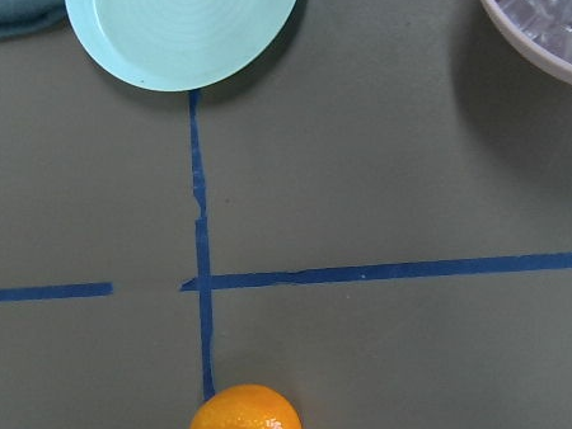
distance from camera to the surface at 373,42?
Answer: 0.402 m.
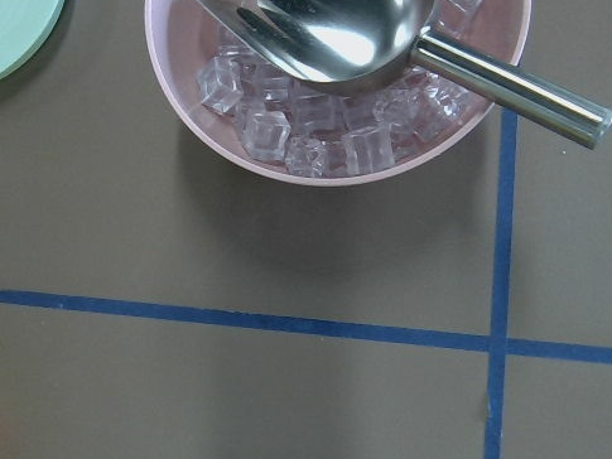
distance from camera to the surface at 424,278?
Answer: 0.378 m.
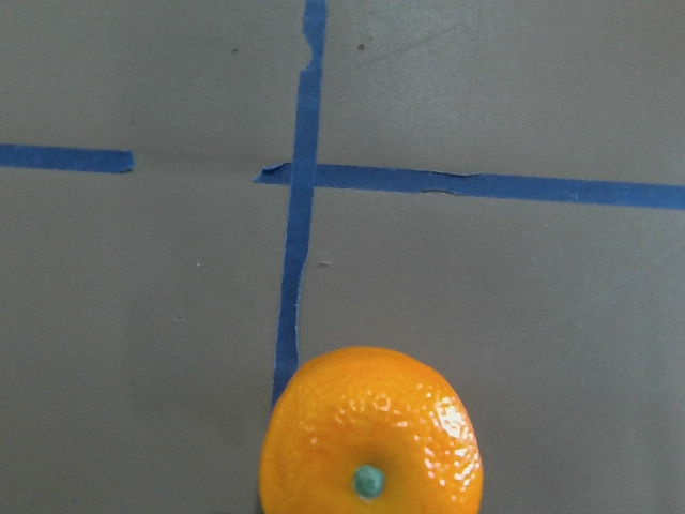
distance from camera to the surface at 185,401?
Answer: 0.201 m.
